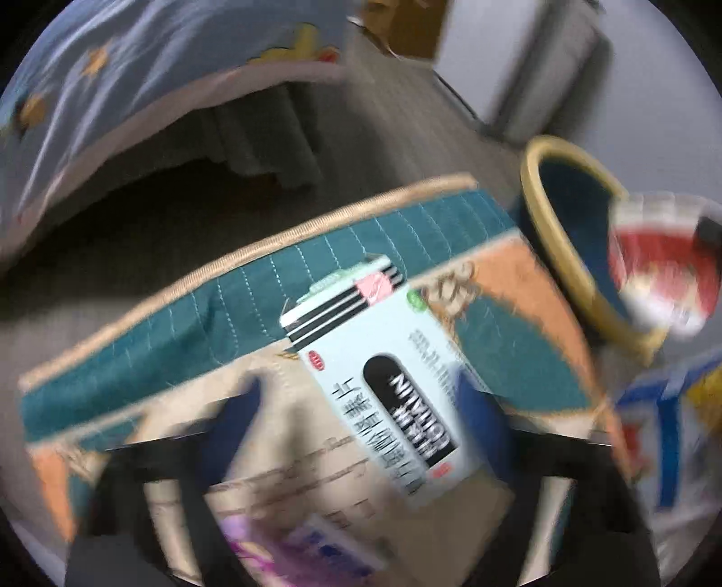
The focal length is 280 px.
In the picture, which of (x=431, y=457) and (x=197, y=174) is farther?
(x=197, y=174)

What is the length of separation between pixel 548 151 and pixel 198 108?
363mm

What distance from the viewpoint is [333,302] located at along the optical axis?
0.542 feet

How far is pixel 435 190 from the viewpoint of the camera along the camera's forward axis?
0.205 m

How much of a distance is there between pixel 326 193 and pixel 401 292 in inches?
15.21

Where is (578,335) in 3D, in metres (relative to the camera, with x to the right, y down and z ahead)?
(0.177, 0.030, 0.174)

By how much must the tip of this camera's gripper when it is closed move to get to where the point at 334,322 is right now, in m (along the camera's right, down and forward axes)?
(-0.015, -0.021, 0.031)

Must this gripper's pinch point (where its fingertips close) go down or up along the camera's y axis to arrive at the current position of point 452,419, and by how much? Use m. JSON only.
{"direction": "down", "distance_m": 0.037}

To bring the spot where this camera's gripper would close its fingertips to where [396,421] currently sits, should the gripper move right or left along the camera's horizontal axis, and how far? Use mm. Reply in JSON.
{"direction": "right", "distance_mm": 20}

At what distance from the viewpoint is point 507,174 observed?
59.6 cm

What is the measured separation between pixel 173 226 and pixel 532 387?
586mm

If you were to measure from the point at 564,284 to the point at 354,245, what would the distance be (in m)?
0.165

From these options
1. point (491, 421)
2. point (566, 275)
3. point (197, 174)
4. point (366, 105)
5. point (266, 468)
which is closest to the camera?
point (491, 421)

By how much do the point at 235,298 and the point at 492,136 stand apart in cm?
80.6

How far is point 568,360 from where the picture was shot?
0.545 ft

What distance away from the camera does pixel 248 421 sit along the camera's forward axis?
0.090 metres

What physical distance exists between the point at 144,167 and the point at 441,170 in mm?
574

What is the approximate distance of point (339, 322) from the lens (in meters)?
0.162

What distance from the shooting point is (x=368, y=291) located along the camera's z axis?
0.170m

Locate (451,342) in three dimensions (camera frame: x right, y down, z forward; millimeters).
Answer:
(56, 27, 165)

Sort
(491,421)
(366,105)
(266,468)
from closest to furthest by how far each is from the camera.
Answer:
(491,421) < (266,468) < (366,105)

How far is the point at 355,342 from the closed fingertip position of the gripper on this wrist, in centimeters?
3.0

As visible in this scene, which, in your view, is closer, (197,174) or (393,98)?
(197,174)

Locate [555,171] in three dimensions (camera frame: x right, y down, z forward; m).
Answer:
(0.232, -0.151, 0.247)

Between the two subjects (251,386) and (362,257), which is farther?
(362,257)

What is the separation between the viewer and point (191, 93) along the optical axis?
16.3 cm

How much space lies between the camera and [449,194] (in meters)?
0.205
